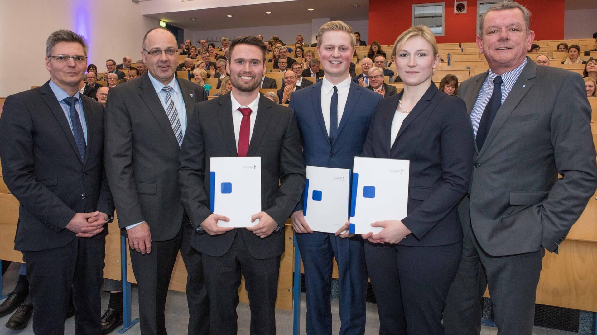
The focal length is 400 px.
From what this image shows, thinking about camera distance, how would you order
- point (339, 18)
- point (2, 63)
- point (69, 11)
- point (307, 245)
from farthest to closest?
1. point (339, 18)
2. point (69, 11)
3. point (2, 63)
4. point (307, 245)

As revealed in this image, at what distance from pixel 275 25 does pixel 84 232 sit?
1618 centimetres

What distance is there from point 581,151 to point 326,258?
1.14 m

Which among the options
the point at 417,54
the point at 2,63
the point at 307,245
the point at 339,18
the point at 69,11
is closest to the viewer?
the point at 417,54

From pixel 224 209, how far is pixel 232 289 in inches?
14.9

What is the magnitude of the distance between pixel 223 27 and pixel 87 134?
16345mm

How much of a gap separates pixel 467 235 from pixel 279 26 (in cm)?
1638

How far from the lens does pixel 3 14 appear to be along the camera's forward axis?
959 cm

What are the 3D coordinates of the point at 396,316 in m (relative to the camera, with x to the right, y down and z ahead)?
(0.42, 0.64, 1.71)

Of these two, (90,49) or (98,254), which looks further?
(90,49)

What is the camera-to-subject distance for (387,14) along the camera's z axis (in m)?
13.4

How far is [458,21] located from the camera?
12805 mm

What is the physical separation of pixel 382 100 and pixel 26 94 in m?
1.67

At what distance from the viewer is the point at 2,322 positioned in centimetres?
265

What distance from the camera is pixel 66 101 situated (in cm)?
197

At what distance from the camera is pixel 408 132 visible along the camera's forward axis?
1.61 metres

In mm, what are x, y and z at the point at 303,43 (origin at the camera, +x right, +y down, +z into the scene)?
(156, -4144, 13266)

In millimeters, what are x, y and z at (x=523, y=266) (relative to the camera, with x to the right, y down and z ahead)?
(890, 392, 1577)

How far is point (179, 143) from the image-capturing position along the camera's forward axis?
1919 mm

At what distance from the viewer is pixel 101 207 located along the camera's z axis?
2.01 m

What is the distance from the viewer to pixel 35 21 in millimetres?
10500

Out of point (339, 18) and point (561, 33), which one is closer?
point (561, 33)
